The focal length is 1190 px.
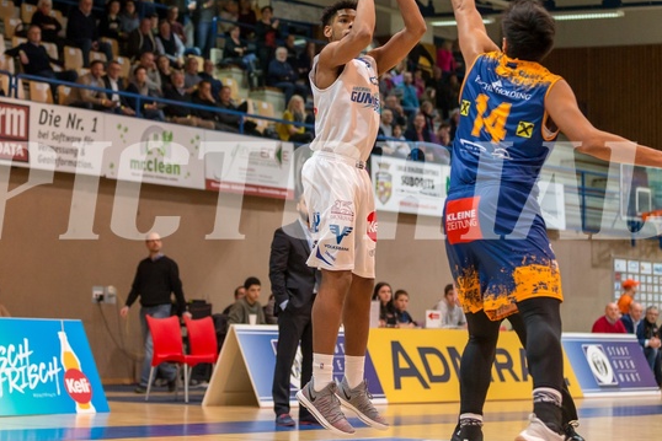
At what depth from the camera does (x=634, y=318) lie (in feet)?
75.9

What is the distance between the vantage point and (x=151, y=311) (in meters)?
17.3

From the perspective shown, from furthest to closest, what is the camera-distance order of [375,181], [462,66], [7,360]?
[462,66], [375,181], [7,360]

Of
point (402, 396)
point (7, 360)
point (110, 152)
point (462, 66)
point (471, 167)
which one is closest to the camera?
point (471, 167)

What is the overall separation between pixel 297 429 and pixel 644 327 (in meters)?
13.2

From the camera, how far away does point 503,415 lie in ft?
42.7

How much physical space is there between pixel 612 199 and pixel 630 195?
42 cm

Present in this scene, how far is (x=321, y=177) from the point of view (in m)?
6.66

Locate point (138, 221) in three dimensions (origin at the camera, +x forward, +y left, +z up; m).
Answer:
(18.80, 3.04, -0.02)

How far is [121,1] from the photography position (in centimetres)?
2269

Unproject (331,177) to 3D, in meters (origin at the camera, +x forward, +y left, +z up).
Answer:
(6.63, 0.00, 0.24)

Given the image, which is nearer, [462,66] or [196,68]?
[196,68]

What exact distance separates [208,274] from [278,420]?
9.29 meters

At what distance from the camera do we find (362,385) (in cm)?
681

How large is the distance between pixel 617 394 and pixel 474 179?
13.5m

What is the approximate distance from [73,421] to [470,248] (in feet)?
20.6

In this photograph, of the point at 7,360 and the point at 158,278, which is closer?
the point at 7,360

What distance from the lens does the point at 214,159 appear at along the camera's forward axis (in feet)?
63.7

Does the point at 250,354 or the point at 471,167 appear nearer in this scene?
the point at 471,167

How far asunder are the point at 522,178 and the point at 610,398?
13.0 meters

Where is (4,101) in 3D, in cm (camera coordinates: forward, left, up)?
(1636, 450, 164)

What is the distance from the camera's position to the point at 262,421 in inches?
447

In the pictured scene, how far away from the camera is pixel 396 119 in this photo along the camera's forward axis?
2541 centimetres
